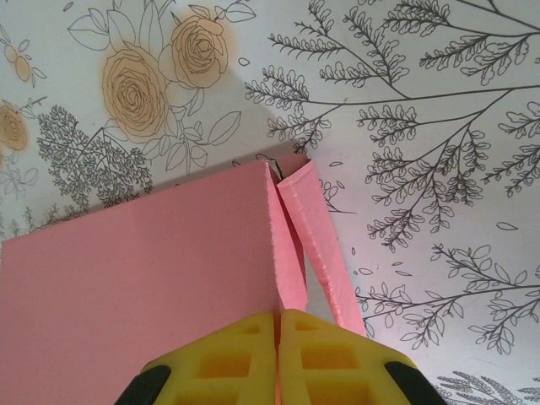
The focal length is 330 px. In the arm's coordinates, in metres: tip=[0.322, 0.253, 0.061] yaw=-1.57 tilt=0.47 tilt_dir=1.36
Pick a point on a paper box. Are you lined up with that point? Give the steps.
Paper box: at (110, 288)
Going straight down, the gripper lands at: (317, 268)
Error right in the picture: about -0.096 m
Error up in the picture: about -0.025 m
Picture right, in the arm's axes = (cos(yaw), sin(yaw)) = (cos(-1.57), sin(-1.57)) = (0.001, -1.000)
Picture up, in the arm's axes = (-sin(yaw), cos(yaw)) = (1.000, 0.001)
Move = error right * picture right + error up * picture up = -0.096 * (0.001, -1.000) + (-0.025) * (1.000, 0.001) = (-0.025, 0.096) m
Target = tip + move = (0.322, 0.253) + (-0.025, 0.096) = (0.297, 0.349) m
Length of the move = sqrt((-0.025)^2 + 0.096^2) = 0.099 m
Lined up (within 0.02 m)? 0.099 >= 0.02, so no
